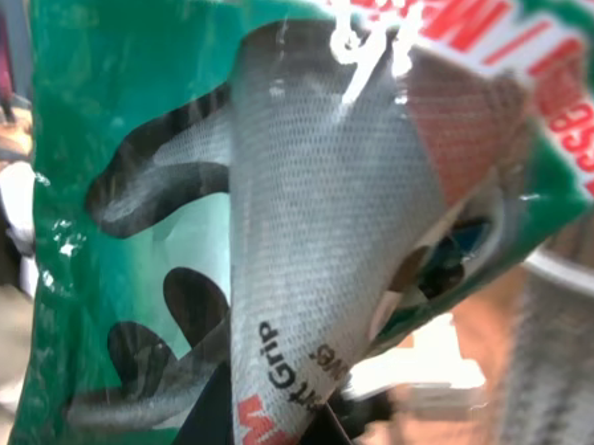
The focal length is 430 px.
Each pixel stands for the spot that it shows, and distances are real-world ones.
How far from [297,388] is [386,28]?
0.055 metres

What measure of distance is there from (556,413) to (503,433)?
0.203 ft

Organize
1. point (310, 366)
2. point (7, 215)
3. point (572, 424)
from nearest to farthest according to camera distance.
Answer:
point (310, 366) → point (7, 215) → point (572, 424)

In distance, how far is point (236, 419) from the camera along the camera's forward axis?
0.204 feet

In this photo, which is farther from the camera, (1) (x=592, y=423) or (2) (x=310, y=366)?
(1) (x=592, y=423)

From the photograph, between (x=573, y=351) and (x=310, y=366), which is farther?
(x=573, y=351)

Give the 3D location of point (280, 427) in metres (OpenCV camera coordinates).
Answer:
(-0.002, 0.029, 0.061)

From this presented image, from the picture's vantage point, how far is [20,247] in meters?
0.379

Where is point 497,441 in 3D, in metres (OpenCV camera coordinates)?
(0.205, 0.225, 0.453)

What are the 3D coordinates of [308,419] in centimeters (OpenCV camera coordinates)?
(0.2, 2.9, 6.4)

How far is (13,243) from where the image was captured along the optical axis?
0.377 metres

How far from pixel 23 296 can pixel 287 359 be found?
1.403 ft

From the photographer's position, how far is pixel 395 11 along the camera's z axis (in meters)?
0.067

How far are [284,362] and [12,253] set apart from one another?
414 millimetres

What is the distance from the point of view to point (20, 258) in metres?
0.385

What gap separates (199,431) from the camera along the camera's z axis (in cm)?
6.2

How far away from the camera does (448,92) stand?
6.7 centimetres

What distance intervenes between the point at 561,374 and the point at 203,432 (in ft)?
1.378

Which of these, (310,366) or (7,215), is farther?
(7,215)

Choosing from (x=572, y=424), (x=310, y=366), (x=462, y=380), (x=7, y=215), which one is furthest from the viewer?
(x=572, y=424)

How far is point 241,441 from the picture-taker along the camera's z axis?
0.061 m

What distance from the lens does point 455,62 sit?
6.7 cm
